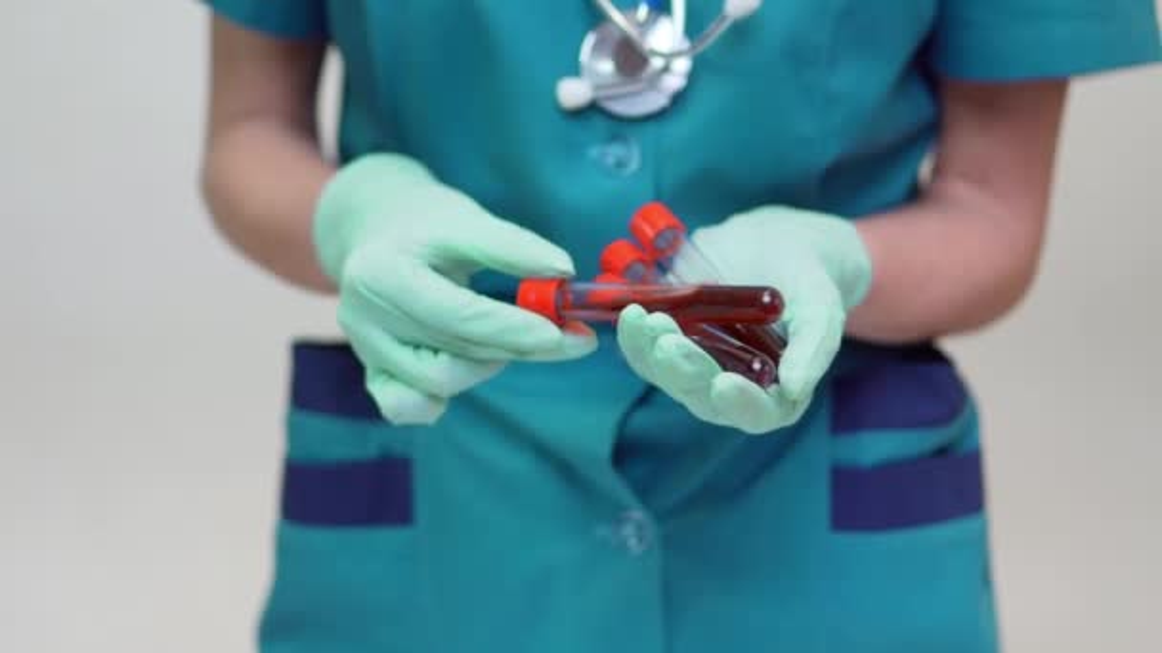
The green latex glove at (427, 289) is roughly 105 mm across.
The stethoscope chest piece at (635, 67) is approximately 46 mm in width.
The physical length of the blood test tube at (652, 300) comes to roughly 104 mm.
